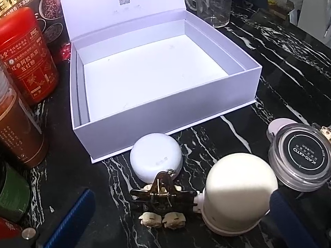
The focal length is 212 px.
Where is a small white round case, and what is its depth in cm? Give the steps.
Location: (155, 158)
Endpoints: (130, 163), (181, 152)
Apparent span = sqrt((181 - 130)**2 + (163 - 152)**2) = 52 px
True span ~ 4.9 cm
Distance from the camera = focal length * true span / apparent span = 212 * 4.9 / 52 = 20.0 cm
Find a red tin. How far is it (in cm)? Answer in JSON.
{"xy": [21, 53], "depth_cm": 23.1}
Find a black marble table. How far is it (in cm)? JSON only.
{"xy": [311, 70], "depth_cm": 32.9}
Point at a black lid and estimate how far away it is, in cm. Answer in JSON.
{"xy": [302, 158], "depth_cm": 16.1}
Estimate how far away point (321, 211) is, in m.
0.175
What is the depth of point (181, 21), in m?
0.380
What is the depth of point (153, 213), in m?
0.169
